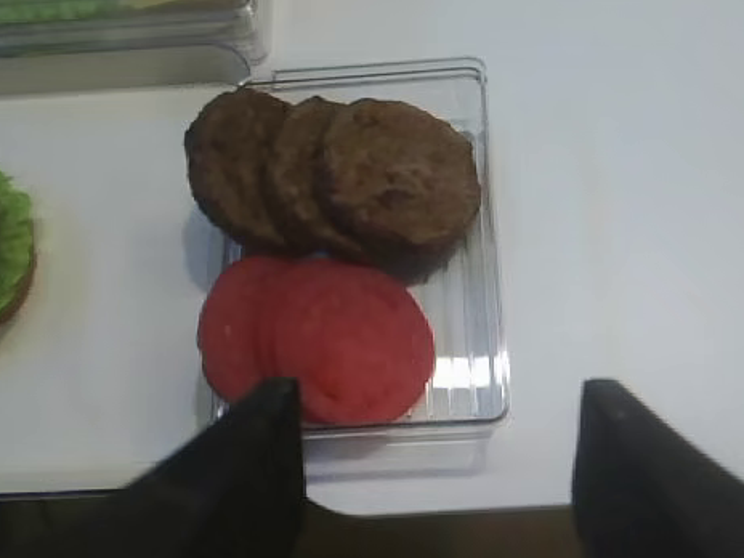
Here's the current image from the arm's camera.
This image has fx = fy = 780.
<question>If the rough brown patty near column 396, row 178 and the lettuce near column 15, row 236 got mixed up and traded places, where would the rough brown patty near column 396, row 178 sit relative to the lettuce near column 15, row 236 afterward, left or right?</question>
<answer>Left</answer>
<question>Scanning the image left to right, which of the rough brown patty near column 396, row 178 or the lettuce near column 15, row 236 would the arm reach last?</question>
<answer>The rough brown patty</answer>
